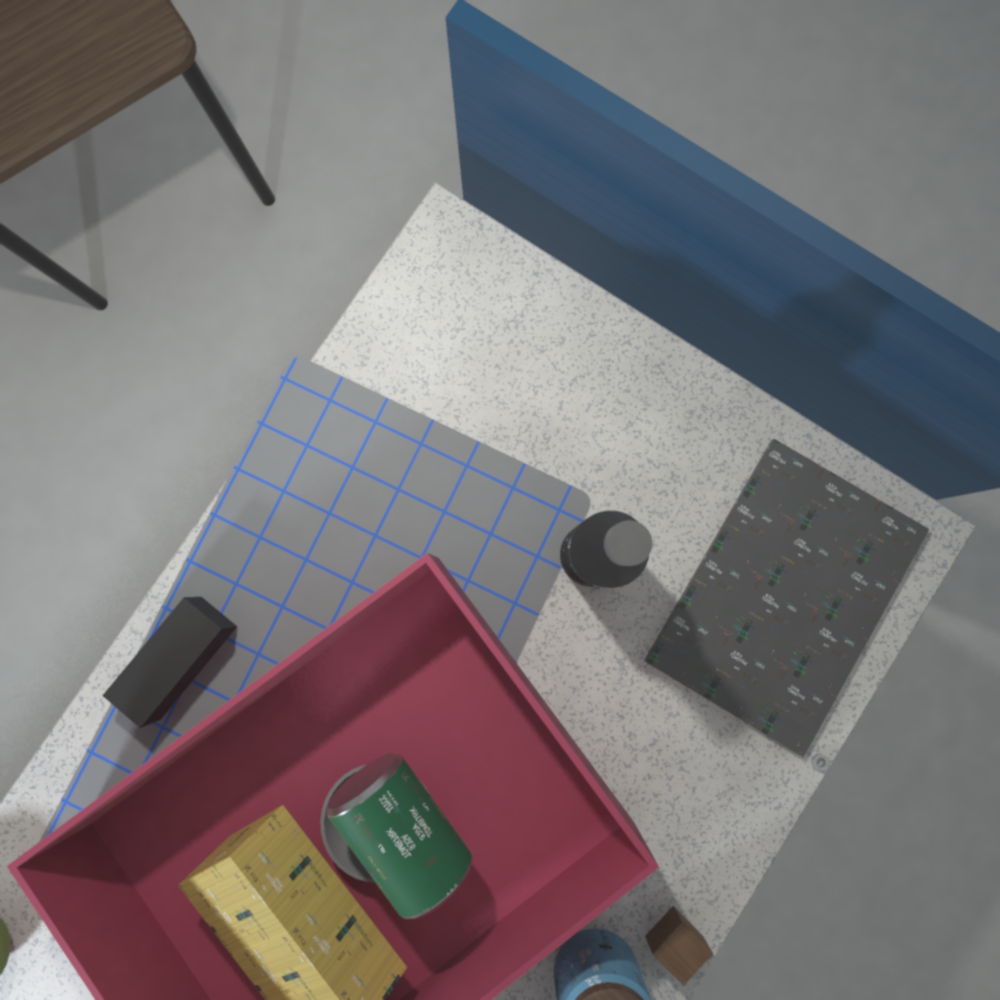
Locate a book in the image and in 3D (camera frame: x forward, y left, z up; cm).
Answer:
(787, 596), at (76.3, -26.6, -8.9)

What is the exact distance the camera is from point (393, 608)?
76.8cm

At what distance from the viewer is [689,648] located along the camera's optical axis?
759mm

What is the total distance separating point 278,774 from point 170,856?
0.120 m

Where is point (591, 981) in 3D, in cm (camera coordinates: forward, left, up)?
(64.9, -7.2, -37.8)

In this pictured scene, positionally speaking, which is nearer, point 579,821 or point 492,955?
point 492,955

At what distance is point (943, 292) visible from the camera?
1.591 meters

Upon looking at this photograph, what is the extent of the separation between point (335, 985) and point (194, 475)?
1.107 meters

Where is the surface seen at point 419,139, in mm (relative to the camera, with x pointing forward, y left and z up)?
(1624, 158, 709)

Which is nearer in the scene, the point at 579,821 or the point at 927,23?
the point at 579,821

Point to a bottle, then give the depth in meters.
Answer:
(606, 550), 0.555 meters

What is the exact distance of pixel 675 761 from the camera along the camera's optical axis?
75.8 centimetres

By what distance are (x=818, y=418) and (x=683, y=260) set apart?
266mm

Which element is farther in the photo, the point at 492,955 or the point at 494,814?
the point at 494,814

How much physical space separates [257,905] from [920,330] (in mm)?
684

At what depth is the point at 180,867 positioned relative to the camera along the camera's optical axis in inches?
29.33

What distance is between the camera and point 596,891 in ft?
2.151

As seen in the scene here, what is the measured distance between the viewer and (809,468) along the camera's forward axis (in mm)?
775

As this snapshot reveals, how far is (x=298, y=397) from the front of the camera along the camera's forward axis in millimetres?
791
